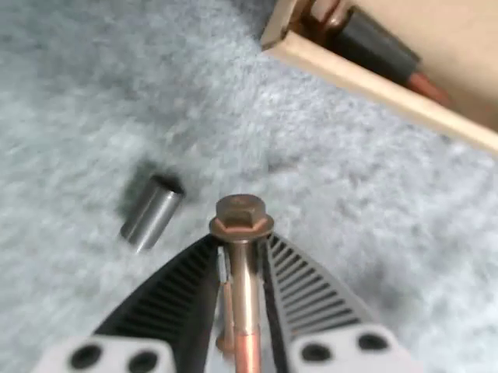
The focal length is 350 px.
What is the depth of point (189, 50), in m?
0.148
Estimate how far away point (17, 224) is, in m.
0.170
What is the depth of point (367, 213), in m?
0.176
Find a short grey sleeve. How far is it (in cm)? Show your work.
Position in the image: (152, 212)
Edges: (132, 245), (173, 176)
Span in the image = sqrt((173 - 132)^2 + (245 - 176)^2) = 80 px
Actual span: about 3.7 cm
Distance = focal length * actual span / span in the image = 350 * 3.7 / 80 = 16.2 cm
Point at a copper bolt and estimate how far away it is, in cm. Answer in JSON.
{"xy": [241, 233], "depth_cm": 11.8}
